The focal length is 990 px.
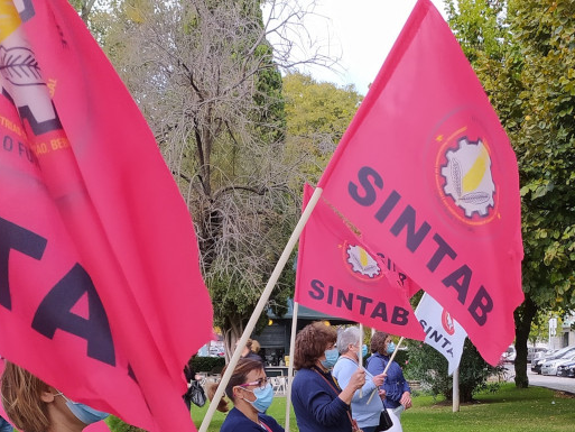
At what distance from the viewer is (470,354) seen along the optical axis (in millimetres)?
27466

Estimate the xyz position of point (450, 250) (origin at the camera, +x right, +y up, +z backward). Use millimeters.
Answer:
(831, -178, -5046)

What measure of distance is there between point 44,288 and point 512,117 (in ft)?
63.2

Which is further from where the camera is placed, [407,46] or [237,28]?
[237,28]

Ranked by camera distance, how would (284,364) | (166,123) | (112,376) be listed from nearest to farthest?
(112,376) → (166,123) → (284,364)

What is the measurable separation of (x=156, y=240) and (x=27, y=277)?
18.8 inches

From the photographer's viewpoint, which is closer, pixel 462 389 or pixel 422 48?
pixel 422 48

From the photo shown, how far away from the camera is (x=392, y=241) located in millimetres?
5056

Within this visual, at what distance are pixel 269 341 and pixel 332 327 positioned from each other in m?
42.0

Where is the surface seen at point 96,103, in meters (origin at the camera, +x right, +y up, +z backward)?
(-0.58, 0.34, -2.98)

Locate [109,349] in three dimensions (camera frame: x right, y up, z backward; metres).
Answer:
(-0.52, -0.39, -2.87)

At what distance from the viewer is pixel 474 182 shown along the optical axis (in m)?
5.20

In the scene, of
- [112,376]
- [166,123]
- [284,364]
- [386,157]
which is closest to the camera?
[112,376]

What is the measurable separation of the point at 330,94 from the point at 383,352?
46.8m

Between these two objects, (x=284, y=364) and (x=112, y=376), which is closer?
(x=112, y=376)

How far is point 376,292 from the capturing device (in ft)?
26.1

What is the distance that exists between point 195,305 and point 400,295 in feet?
17.0

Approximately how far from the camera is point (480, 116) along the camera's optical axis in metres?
5.29

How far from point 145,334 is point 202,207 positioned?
16117 millimetres

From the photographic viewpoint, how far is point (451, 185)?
5.15 metres

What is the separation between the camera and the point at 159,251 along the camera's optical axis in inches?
122

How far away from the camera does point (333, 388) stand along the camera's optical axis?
7015 millimetres

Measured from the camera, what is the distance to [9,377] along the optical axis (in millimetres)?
2876
